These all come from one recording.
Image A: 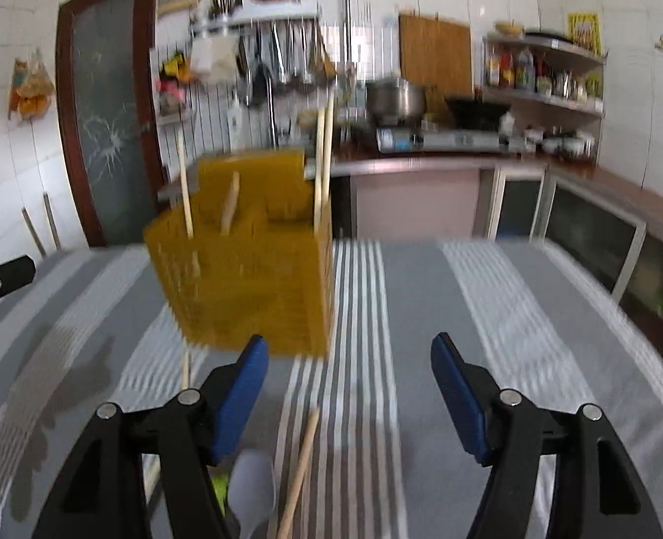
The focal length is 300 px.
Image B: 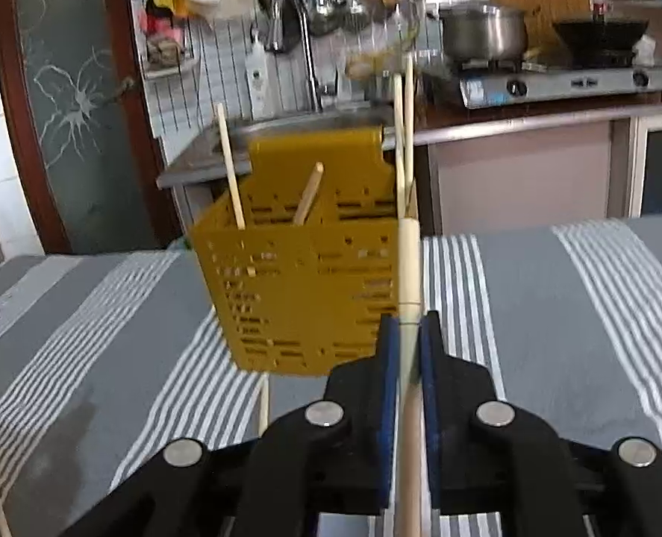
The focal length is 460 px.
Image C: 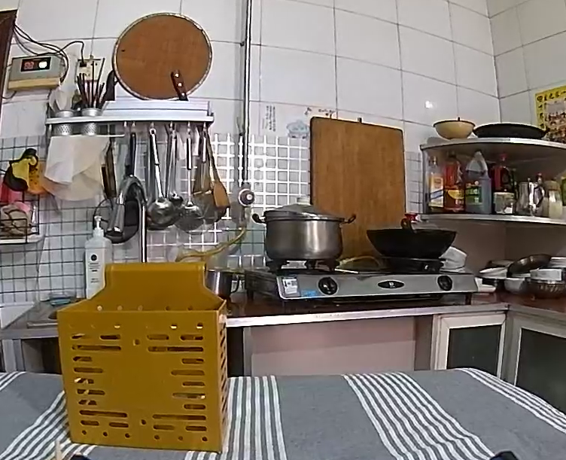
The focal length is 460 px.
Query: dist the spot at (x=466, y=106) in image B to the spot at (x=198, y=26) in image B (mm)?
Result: 926 millimetres or so.
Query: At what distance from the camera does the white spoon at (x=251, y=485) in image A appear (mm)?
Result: 166 millimetres, roughly.
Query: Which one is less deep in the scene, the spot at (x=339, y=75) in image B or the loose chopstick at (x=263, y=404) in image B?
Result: It's the loose chopstick at (x=263, y=404) in image B.
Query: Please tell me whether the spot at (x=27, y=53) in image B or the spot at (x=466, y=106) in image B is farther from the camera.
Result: Looks like the spot at (x=27, y=53) in image B.
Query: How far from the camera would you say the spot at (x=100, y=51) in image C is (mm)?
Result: I'd say 1576 millimetres.
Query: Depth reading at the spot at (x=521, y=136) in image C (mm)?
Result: 1743 millimetres or so.
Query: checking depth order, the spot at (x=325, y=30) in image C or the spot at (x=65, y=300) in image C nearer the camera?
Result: The spot at (x=65, y=300) in image C is closer.
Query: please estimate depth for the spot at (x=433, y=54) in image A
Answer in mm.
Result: Approximately 1198 millimetres.
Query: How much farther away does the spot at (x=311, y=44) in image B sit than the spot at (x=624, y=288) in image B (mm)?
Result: Around 905 millimetres deeper.
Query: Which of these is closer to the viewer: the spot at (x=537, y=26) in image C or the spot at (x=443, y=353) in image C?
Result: Closer: the spot at (x=443, y=353) in image C
